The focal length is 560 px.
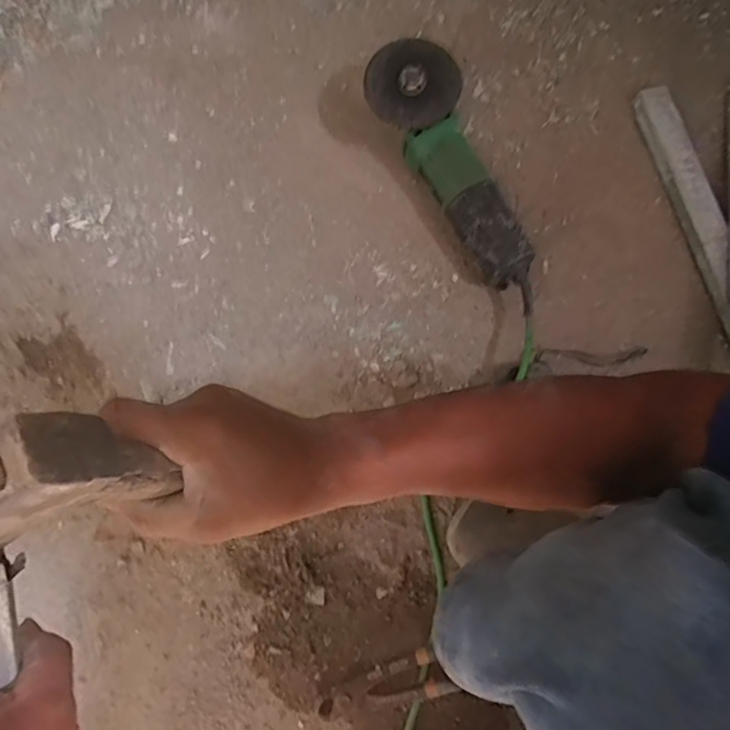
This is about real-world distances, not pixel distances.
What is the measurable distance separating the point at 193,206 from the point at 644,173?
1.681ft

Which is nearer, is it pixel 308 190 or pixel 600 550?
pixel 600 550

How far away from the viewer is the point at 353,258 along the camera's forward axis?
61.2cm

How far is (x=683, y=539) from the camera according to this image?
0.213m

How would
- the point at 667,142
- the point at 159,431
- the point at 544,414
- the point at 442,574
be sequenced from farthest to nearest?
the point at 667,142 > the point at 442,574 > the point at 544,414 > the point at 159,431

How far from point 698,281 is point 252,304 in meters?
0.481

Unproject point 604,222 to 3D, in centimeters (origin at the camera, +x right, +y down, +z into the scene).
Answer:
(26.2, -15.7, 60.9)

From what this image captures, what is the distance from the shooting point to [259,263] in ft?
2.028

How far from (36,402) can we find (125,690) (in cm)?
30.9

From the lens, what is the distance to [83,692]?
1.770ft

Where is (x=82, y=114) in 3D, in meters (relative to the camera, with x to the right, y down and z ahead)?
(-0.337, -0.299, 0.663)

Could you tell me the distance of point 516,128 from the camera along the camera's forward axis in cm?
64.0

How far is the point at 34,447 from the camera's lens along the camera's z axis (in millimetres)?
191

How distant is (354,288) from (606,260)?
0.276 meters

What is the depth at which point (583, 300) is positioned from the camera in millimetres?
600

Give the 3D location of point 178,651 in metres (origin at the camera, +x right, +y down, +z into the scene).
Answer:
(-0.184, 0.281, 0.546)

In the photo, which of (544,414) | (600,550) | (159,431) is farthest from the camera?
(544,414)

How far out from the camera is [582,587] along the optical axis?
212 mm

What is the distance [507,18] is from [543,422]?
22.49 inches

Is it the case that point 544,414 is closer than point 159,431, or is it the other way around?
point 159,431

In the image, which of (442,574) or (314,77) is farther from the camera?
(314,77)

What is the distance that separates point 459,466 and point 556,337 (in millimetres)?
332

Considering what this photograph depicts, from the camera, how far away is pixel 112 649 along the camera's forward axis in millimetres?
549
